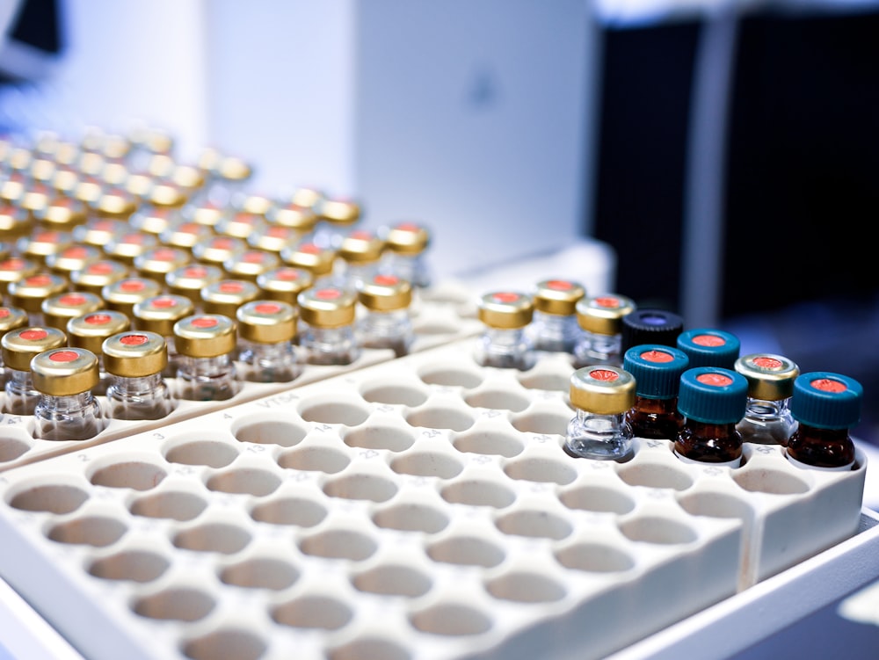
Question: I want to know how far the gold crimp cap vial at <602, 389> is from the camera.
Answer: 268 mm

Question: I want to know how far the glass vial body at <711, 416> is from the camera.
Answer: 264 mm

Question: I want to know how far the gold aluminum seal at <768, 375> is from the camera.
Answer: 278 mm

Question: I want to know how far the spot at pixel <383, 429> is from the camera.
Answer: 284 mm

